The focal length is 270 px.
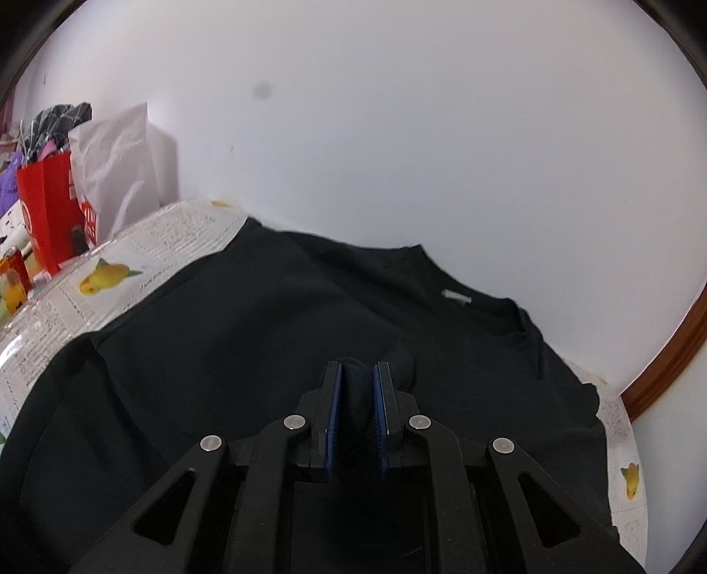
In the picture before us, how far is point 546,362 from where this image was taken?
292 millimetres

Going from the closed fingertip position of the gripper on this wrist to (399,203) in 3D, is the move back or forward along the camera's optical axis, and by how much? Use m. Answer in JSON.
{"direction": "forward", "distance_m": 0.202}

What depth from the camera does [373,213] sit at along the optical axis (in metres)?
0.347

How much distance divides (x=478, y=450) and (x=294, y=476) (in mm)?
54

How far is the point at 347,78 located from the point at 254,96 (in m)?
0.145

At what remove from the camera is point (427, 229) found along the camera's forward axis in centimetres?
33.5

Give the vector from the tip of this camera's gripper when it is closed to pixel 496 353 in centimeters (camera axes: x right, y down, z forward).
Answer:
(15.9, 2.7, 15.4)

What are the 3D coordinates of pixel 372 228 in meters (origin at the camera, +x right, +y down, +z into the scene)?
(0.019, -0.095, 0.357)

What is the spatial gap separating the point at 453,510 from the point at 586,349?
472 millimetres

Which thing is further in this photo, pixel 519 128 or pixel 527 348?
pixel 527 348

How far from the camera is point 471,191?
0.295m

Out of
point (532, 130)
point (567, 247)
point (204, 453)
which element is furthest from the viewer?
point (567, 247)

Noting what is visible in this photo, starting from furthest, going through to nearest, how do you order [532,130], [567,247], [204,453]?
[567,247]
[532,130]
[204,453]

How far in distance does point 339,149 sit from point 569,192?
30.7cm

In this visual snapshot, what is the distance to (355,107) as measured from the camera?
28.5 cm

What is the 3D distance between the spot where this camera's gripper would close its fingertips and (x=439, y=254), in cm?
25.9

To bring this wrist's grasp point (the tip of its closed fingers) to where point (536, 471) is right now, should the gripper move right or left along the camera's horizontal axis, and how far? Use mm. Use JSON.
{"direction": "right", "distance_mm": 47}

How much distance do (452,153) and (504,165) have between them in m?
0.067

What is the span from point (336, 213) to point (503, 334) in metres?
0.275

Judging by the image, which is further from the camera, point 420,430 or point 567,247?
point 567,247

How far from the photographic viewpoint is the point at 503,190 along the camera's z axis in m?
0.281

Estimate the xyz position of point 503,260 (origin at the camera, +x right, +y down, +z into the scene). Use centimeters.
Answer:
(19.2, -5.1, 32.2)

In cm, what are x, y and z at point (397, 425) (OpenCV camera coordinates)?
(1.2, 3.8, 7.5)

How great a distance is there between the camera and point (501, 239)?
310 millimetres

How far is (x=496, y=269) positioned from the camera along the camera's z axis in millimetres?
330

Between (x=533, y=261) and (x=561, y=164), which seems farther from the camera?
(x=533, y=261)

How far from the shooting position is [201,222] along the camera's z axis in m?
0.287
